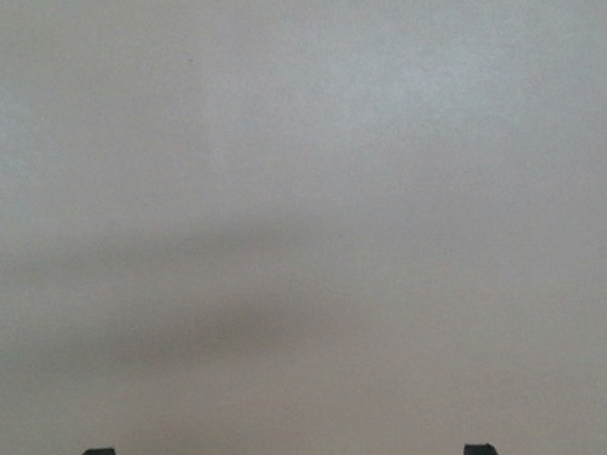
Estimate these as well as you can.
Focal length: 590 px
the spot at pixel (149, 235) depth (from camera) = 64 centimeters.
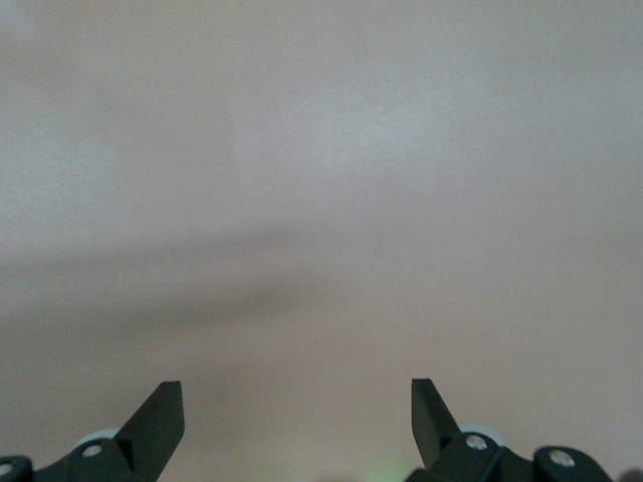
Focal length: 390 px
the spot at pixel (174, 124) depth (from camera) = 59 centimeters.
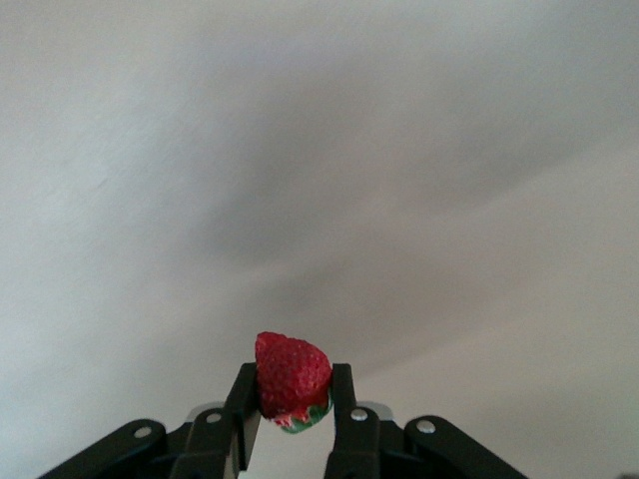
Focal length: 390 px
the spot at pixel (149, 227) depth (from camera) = 26 centimeters.
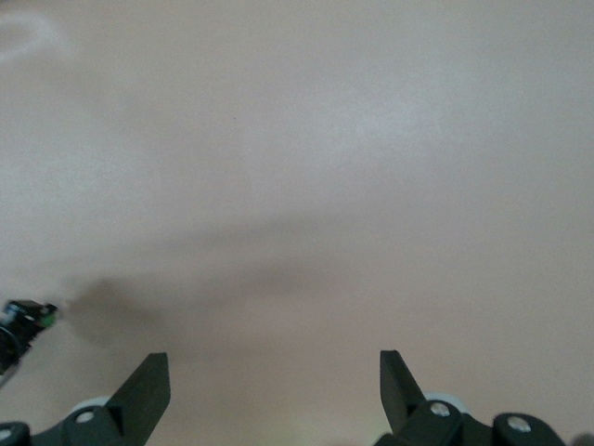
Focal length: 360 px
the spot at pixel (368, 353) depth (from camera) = 67 centimeters.
